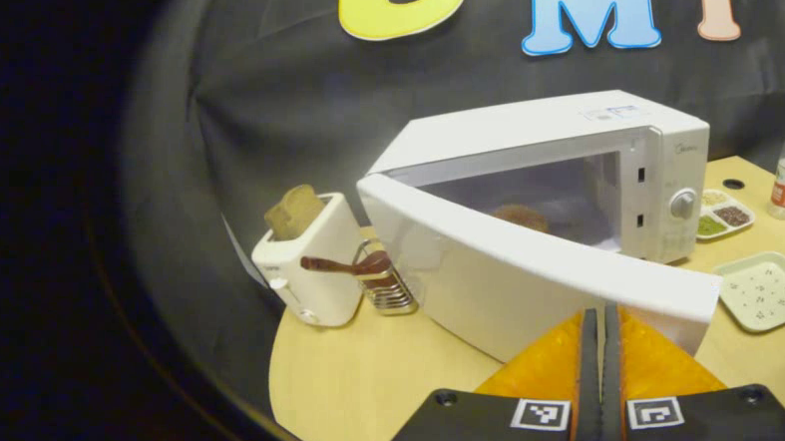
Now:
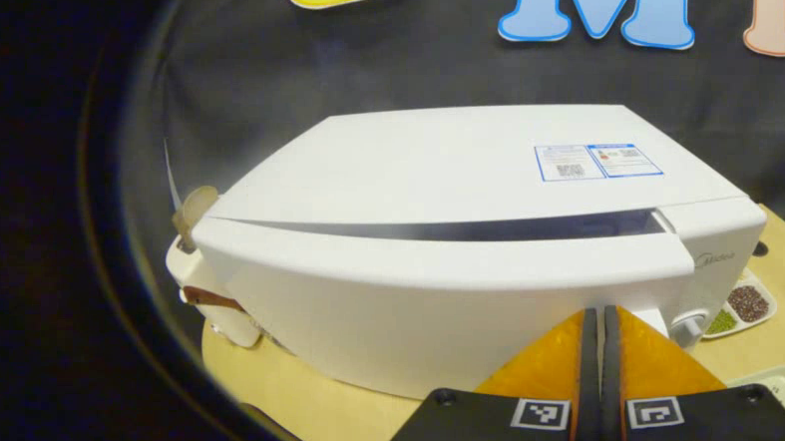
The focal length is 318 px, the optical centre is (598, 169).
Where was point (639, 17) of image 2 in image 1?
[619, 27]
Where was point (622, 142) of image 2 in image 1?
[625, 105]
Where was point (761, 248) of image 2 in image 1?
[737, 183]
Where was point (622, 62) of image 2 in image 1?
[613, 61]
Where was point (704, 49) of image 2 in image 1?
[670, 43]
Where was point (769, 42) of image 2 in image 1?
[719, 30]
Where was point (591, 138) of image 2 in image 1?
[605, 106]
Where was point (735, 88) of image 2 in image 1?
[697, 69]
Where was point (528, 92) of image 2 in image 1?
[550, 89]
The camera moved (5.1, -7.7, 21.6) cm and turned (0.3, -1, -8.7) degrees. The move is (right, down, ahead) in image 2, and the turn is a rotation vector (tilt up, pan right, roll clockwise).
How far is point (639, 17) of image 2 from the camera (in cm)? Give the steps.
Same point in image 1: (619, 27)
Lens distortion: too large to triangulate
Depth: about 50.5 cm
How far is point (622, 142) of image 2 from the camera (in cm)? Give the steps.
Same point in image 1: (625, 105)
Lens distortion: too large to triangulate
Depth: about 29.3 cm
